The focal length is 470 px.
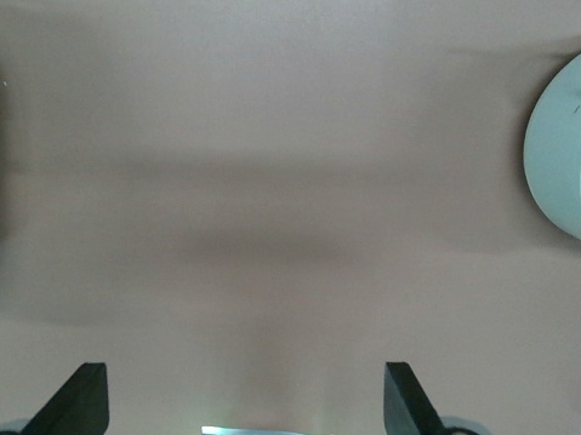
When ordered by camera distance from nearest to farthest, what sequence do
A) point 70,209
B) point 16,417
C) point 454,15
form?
1. point 454,15
2. point 70,209
3. point 16,417

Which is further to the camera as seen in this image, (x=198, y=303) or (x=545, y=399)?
(x=545, y=399)

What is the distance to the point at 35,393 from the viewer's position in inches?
25.76

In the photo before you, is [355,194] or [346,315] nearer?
[355,194]

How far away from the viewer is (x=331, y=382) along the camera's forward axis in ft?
2.17

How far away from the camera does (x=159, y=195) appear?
570 millimetres

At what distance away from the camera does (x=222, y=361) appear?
64.6 centimetres

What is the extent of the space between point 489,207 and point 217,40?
38.5 centimetres

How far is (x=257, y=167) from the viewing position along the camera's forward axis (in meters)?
0.56

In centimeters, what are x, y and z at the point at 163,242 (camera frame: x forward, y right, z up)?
(58.9, -16.0, -3.2)

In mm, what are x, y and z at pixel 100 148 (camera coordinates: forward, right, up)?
(549, -227, 83)

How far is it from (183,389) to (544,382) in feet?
1.65

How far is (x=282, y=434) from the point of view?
2.257ft

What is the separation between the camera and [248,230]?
0.59m

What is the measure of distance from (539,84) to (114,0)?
491 millimetres

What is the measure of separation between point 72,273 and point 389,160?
0.43 meters

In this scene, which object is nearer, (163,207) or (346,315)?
(163,207)

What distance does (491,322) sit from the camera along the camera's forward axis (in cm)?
64.1

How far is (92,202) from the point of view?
57.0 centimetres

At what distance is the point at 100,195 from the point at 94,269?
0.10m

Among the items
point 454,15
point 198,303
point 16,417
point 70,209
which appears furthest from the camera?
point 16,417

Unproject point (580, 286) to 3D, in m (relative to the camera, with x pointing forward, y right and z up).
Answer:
(0.629, 0.380, -0.090)

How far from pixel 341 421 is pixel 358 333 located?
5.64 inches
